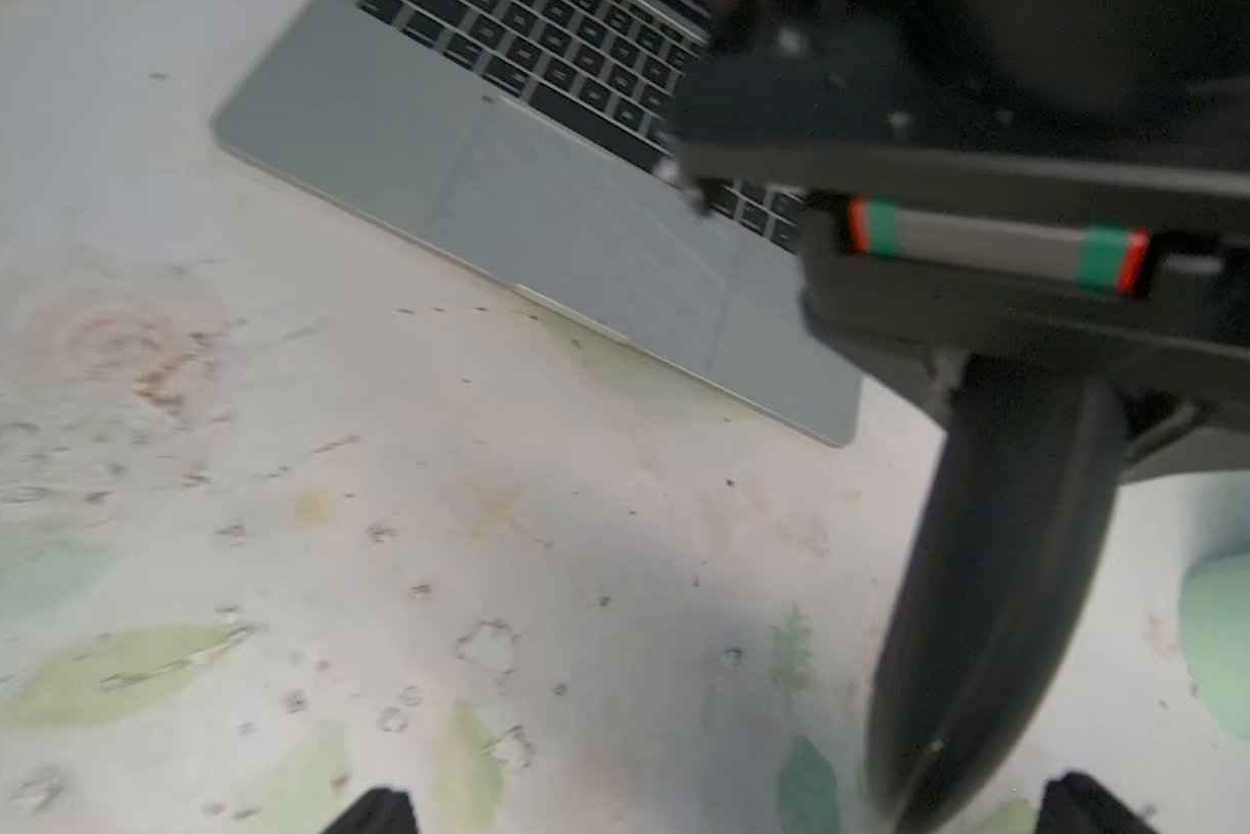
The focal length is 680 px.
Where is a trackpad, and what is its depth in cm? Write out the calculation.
Location: (554, 216)
Edges: (458, 167), (725, 303)
Apparent size = √((725 - 458)² + (303 - 167)²) = 300 px
True size ≈ 14.1 cm
Depth = focal length × true size / apparent size = 680 × 14.1 / 300 = 32.0 cm
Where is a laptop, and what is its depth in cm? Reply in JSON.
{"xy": [467, 81], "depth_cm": 33.9}
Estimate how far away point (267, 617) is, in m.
0.233
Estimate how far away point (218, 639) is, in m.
0.225
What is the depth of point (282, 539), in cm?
24.2
